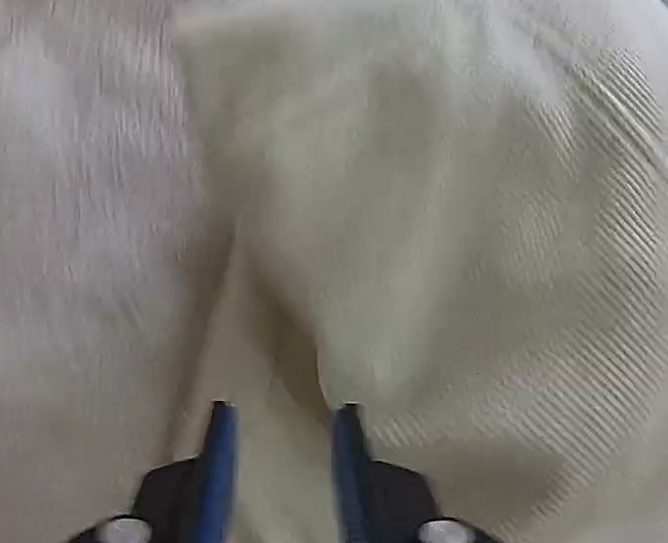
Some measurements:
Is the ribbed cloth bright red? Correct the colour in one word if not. Cream
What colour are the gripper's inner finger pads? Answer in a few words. Dark blue.
If I'm looking through this camera, how far away is the cream knitted garment located at (526, 248)? A rough figure will do. Roughly 6 inches
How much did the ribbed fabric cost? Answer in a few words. Can't tell from the photo.
Estimate depth: the spot at pixel (566, 505). A rough figure will do. Roughly 6 inches
